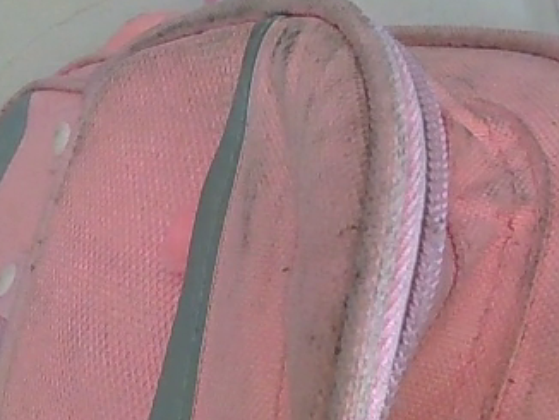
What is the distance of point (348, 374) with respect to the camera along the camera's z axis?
0.079m

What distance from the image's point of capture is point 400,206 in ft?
0.279

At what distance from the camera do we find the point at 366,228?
0.085m

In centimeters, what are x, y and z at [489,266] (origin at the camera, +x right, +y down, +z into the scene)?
(3.2, 0.9, 10.1)

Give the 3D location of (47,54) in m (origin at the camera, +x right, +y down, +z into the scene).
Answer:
(-0.150, -0.100, 0.454)

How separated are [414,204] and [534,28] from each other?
13.69 inches

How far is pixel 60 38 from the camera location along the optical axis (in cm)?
45.7

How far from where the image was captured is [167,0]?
45.2 centimetres

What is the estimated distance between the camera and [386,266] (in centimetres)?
8.2

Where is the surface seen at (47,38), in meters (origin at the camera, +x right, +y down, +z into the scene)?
(-0.152, -0.112, 0.460)

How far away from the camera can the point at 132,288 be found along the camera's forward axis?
140 millimetres

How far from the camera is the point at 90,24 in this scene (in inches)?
18.01

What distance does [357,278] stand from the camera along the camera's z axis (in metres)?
0.083
